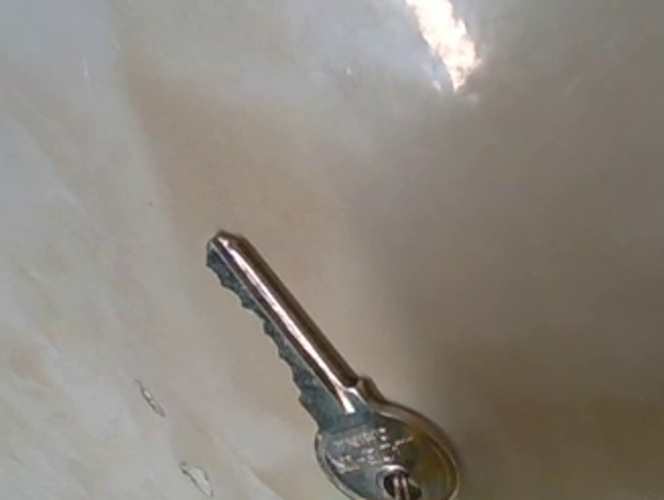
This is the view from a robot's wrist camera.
Input: Camera distance of the keys at [325, 389]?
Output: 93 millimetres.
Input: distance from camera to the spot at pixel [658, 33]?
Output: 54 millimetres.
Input: For the spot at pixel [309, 110] and the spot at pixel [238, 431], which is farther from the camera?
Output: The spot at pixel [238, 431].
Input: How far is the spot at pixel [396, 194] from me, looking through this camera?
Output: 73 millimetres.
Input: Range to the spot at pixel [100, 295]?
Output: 105 millimetres.
Input: Tell me the distance from the camera to the spot at pixel [563, 462].
Output: 84 millimetres.
Input: I want to know how far the spot at pixel [216, 228] is from the camera.
Output: 87 millimetres.
